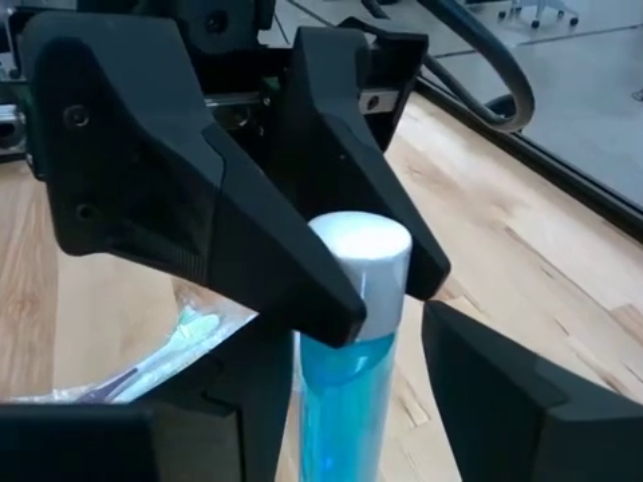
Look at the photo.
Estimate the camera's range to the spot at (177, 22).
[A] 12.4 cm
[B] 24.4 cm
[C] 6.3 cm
[A] 12.4 cm
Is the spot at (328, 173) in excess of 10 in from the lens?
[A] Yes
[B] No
[B] No
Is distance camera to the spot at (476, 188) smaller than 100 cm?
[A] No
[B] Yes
[B] Yes
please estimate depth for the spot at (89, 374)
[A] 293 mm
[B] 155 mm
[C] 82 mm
[A] 293 mm
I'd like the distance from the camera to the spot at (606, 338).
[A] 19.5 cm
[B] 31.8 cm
[B] 31.8 cm
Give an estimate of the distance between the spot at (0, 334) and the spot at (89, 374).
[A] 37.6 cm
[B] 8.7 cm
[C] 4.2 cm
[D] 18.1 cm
[B] 8.7 cm
